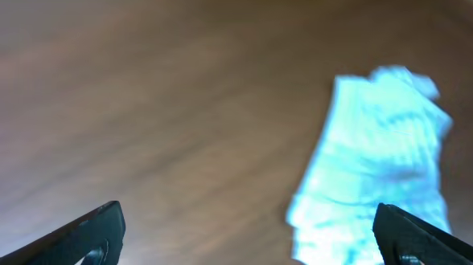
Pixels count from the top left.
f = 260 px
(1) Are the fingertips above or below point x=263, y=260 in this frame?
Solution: above
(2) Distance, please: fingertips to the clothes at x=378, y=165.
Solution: 231 millimetres
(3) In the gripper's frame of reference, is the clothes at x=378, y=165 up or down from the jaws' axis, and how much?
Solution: 91 millimetres down
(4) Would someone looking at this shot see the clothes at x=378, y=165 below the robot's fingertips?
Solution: no
